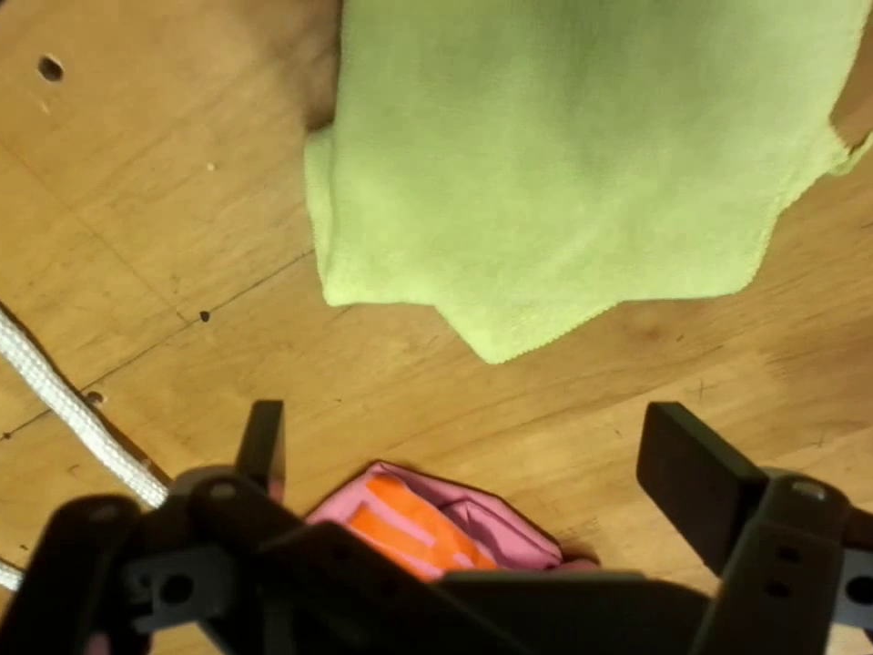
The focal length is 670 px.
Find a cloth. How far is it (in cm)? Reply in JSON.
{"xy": [443, 527], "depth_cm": 36.8}
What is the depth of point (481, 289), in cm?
26.2
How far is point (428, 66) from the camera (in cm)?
21.3
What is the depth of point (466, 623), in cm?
7.5
